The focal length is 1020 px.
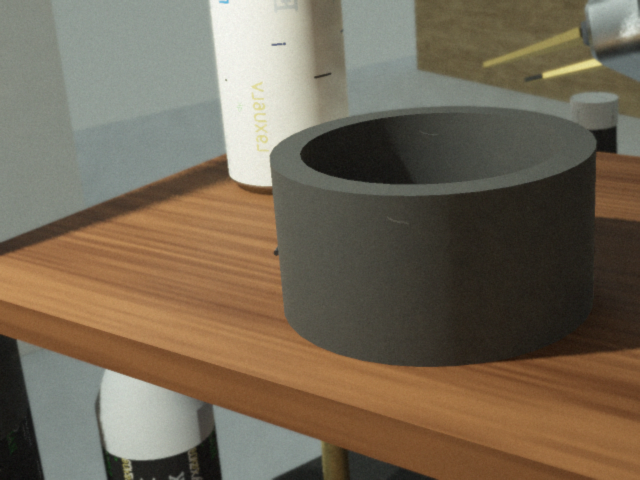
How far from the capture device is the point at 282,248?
0.960 feet

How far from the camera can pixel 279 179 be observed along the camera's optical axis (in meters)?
0.28

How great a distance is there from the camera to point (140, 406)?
50.1cm

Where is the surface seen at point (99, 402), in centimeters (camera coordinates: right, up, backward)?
(-11.2, -8.2, -51.6)

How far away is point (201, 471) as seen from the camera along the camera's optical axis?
522 mm

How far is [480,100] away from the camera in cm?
510.5

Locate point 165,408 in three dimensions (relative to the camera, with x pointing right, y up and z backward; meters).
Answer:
(-0.076, -0.083, -0.503)

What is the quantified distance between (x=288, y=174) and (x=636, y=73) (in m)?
0.64

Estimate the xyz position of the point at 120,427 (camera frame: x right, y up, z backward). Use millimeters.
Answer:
(-99, -93, -503)

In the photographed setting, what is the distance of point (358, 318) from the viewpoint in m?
0.27

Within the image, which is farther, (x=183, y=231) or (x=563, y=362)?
(x=183, y=231)

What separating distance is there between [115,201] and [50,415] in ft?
6.96

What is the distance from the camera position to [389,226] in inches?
10.17

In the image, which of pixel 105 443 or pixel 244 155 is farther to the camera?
pixel 105 443

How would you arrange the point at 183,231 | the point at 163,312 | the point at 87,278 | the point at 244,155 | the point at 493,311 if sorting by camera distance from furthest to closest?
the point at 244,155 → the point at 183,231 → the point at 87,278 → the point at 163,312 → the point at 493,311

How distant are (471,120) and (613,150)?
1.153 ft

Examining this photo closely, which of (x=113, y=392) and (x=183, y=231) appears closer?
(x=183, y=231)

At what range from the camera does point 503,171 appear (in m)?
0.33

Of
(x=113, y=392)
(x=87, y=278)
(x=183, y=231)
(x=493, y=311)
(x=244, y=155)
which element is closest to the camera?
(x=493, y=311)

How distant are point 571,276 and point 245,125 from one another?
17.5 cm

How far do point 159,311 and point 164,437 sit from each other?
203 millimetres

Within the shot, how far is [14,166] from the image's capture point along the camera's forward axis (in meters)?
2.60

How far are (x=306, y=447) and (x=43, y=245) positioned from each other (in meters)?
1.88
